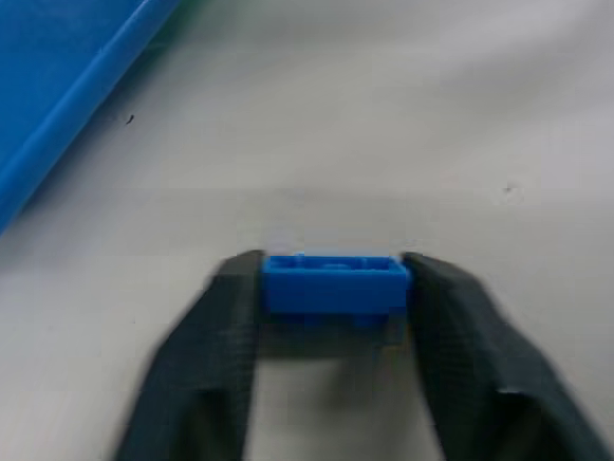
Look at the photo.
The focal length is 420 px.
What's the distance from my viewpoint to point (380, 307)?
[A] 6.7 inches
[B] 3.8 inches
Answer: B
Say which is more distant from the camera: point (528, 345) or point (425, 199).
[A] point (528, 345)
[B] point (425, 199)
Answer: B
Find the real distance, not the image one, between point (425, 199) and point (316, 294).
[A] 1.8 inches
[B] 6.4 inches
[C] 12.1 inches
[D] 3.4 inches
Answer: A
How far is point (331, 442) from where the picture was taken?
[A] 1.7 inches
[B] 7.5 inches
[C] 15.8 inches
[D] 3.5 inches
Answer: D
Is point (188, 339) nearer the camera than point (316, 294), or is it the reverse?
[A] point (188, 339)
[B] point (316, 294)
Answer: A
